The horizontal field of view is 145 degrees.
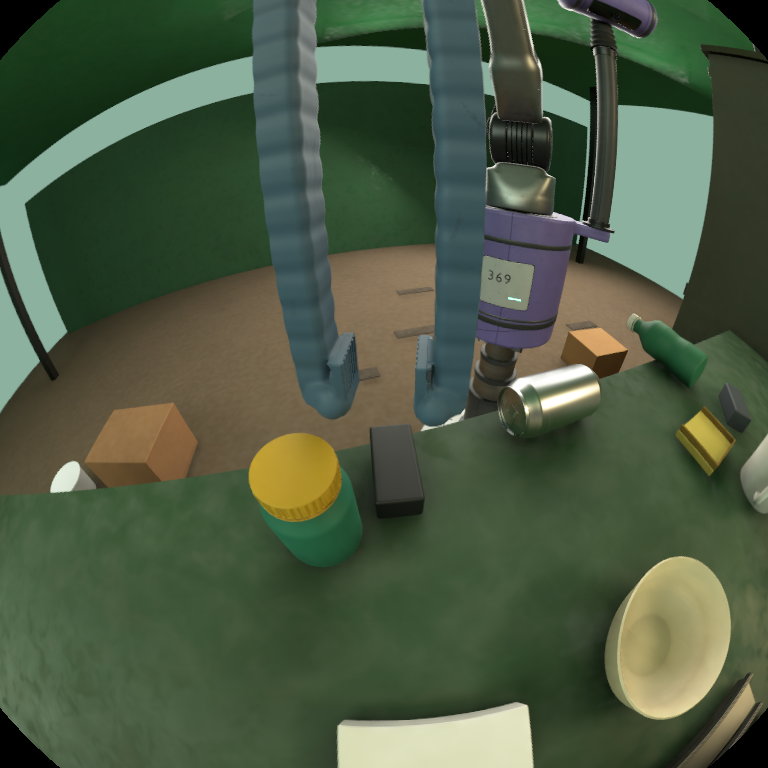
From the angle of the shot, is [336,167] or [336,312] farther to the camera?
[336,167]

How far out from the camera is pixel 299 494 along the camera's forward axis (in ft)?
0.51

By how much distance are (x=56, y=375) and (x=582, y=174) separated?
8.97 m

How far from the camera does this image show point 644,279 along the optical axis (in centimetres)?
359.9

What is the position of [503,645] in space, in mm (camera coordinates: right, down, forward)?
(86, 188, 148)

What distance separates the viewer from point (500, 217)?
21.75 inches

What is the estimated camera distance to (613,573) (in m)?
0.17

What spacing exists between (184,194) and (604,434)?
4758 mm

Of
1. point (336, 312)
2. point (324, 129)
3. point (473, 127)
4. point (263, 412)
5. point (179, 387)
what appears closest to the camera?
point (473, 127)

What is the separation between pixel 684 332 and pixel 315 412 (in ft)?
5.77

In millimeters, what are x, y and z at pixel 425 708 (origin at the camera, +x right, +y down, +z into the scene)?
(28, 217, 117)

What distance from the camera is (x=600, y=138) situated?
40.4cm

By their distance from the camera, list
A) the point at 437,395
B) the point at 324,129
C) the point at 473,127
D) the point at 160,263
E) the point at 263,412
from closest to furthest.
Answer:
the point at 473,127
the point at 437,395
the point at 263,412
the point at 324,129
the point at 160,263

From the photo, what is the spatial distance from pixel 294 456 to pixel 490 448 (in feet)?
0.67

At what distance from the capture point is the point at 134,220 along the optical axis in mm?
2820

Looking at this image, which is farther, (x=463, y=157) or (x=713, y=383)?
(x=713, y=383)

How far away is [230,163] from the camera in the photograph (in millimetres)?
2884

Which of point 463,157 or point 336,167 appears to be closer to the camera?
point 463,157

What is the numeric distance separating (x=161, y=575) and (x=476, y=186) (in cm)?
36.3

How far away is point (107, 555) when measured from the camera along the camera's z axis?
185 mm

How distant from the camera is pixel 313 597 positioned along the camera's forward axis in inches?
7.40

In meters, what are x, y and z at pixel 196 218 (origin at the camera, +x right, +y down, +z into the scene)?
(-2.589, -2.285, 3.186)

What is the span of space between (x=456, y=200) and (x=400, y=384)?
5.379ft
